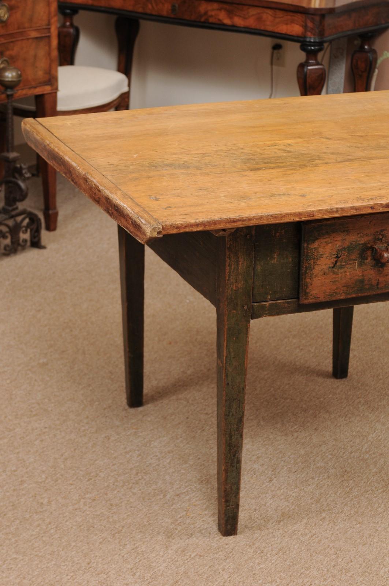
Before I go further, how long is the white chair seat cushion (centimeters)? A rough figure will do. -> approximately 46 centimeters
open gripper how much for the chipped wood edge (centimeters)? A rough figure will do. -> approximately 6 centimeters
Do you think the chipped wood edge or the white chair seat cushion is closer to the camera? -> the chipped wood edge
dist the chipped wood edge at (92,183) to the white chair seat cushion at (82,88) (centimeters)? A rough figure will do. -> approximately 179 centimeters
